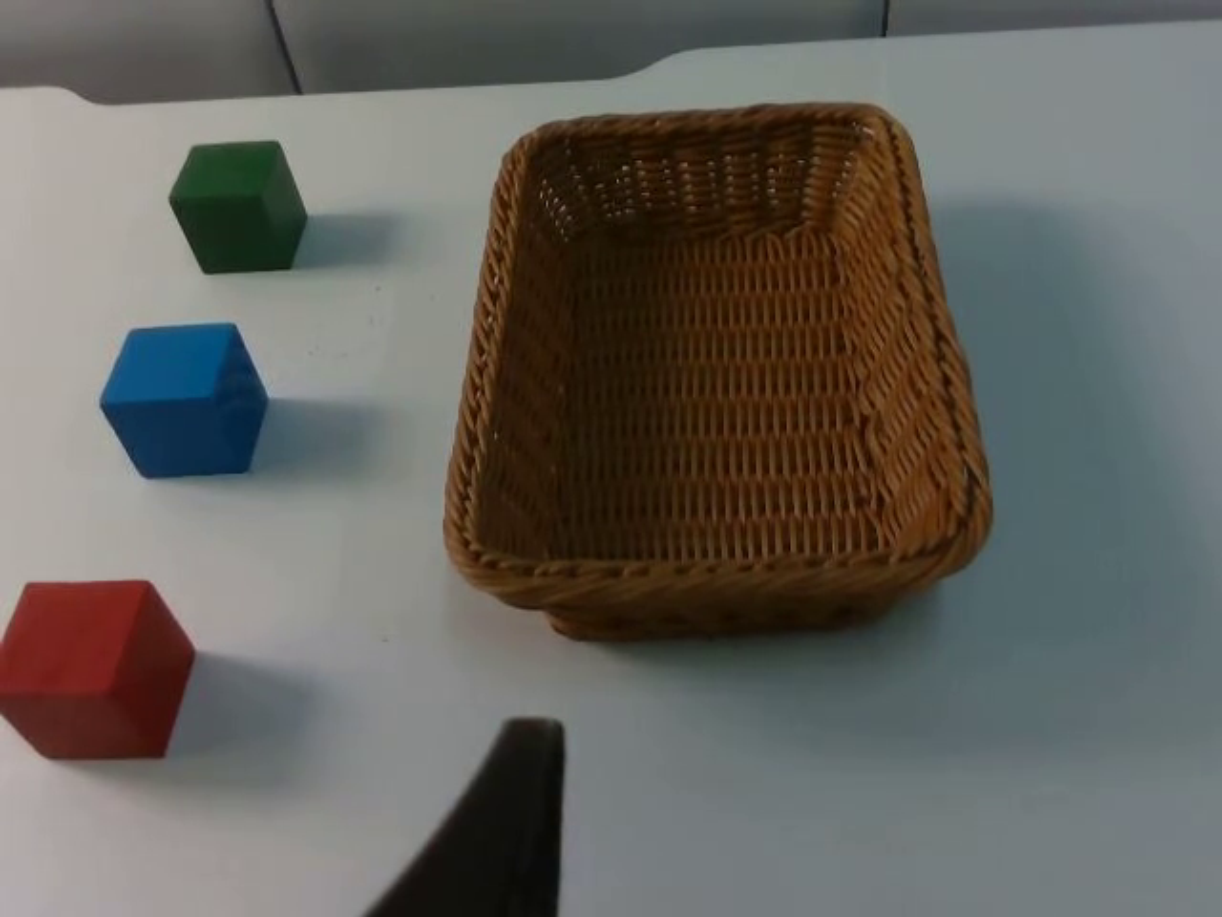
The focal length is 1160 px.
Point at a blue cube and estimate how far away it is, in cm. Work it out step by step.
Location: (184, 398)
Endpoints: (100, 406), (267, 395)
Size in pixels = sqrt((267 - 100)^2 + (406 - 395)^2) = 167 px
Real size: about 7.8 cm
Distance = focal length * real size / size in pixels = 1160 * 7.8 / 167 = 54.2 cm
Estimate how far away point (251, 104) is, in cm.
75.8
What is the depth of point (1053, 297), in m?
0.569
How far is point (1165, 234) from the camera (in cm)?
59.2
